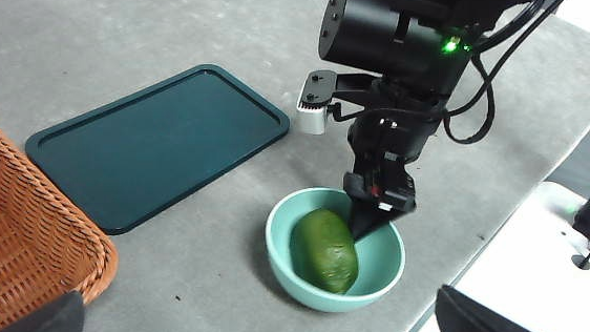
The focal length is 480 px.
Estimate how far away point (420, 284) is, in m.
0.461
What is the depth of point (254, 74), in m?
0.658
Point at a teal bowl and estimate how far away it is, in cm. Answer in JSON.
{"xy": [275, 241], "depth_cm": 44.1}
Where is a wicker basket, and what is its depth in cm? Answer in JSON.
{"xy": [35, 250], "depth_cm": 41.4}
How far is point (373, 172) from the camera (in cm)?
42.2
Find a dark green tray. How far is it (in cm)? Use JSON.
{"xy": [161, 139], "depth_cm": 54.3}
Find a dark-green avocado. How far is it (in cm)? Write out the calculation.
Position in the image: (324, 250)
Edges: (309, 212), (348, 288)
Apparent size = √((348 − 309)² + (288 − 212)²) = 85 px
Real size ≈ 7.6 cm
Distance = focal length × real size / apparent size = 480 × 7.6 / 85 = 42.9 cm
